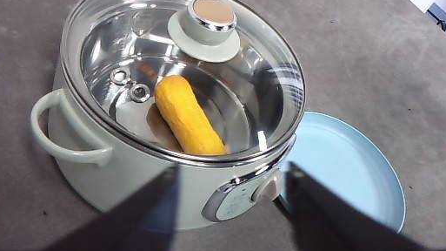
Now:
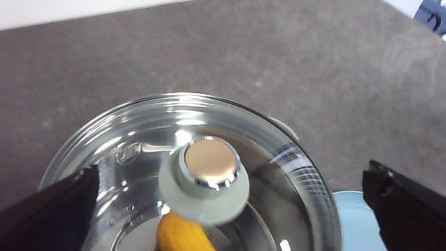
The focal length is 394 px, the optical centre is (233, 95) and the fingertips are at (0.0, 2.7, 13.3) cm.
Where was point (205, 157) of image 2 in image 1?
[209, 10]
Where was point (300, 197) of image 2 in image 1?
[279, 86]
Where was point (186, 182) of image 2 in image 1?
[192, 23]
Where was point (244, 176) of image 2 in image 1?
[236, 36]
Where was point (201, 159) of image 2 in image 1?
[206, 10]
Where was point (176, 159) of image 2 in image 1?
[186, 11]
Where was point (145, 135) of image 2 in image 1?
[158, 17]
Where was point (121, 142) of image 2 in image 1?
[139, 11]
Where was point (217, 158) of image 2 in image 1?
[219, 13]
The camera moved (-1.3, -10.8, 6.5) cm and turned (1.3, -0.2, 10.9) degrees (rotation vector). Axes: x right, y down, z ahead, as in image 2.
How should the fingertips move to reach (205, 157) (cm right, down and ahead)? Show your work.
In image 1: (209, 10)
Lens distortion: small
With the camera's turn undone = (209, 10) rotated by (-1.3, 0.2, -10.9) degrees = (196, 25)
Disparity in y = 25 − 157 = -132 px
Pixels from centre = 25 − 95 = -70 px
Depth = (focal length × move down − pixels from centre × move ahead) ÷ disparity = (394 × (-10.8) − (-70) × 6.5) ÷ (-132) = (-4255.2 − (-455)) ÷ (-132) = -3800.2 ÷ (-132) = 28.8 cm
Right of the camera = (x − centre x) × depth ÷ focal length = (205 − 233) × 28.8 ÷ 394 = -2.0 cm
Down from the camera = (y − centre y) × depth ÷ focal length = (157 − 95) × 28.8 ÷ 394 = 4.5 cm
From the fingertips = (right, down, depth) − fingertips = (-2.0, 4.5, 28.8) − (0.0, 2.7, 13.3) = (-2.0, 1.8, 15.5) cm
If I closed now, would that point be between the fingertips? no
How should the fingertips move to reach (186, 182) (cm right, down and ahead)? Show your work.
In image 1: (192, 23)
Lens distortion: small
With the camera's turn undone = (192, 23) rotated by (-1.3, 0.2, -10.9) degrees = (182, 41)
Disparity in y = 41 − 182 = -141 px
Pixels from centre = 41 − 95 = -54 px
Depth = (focal length × move down − pixels from centre × move ahead) ÷ disparity = (394 × (-10.8) − (-54) × 6.5) ÷ (-141) = (-4255.2 − (-351)) ÷ (-141) = -3904.2 ÷ (-141) = 27.7 cm
Right of the camera = (x − centre x) × depth ÷ focal length = (186 − 233) × 27.7 ÷ 394 = -3.3 cm
Down from the camera = (y − centre y) × depth ÷ focal length = (182 − 95) × 27.7 ÷ 394 = 6.1 cm
From the fingertips = (right, down, depth) − fingertips = (-3.3, 6.1, 27.7) − (0.0, 2.7, 13.3) = (-3.3, 3.4, 14.4) cm
If I closed now, would that point be between the fingertips? no
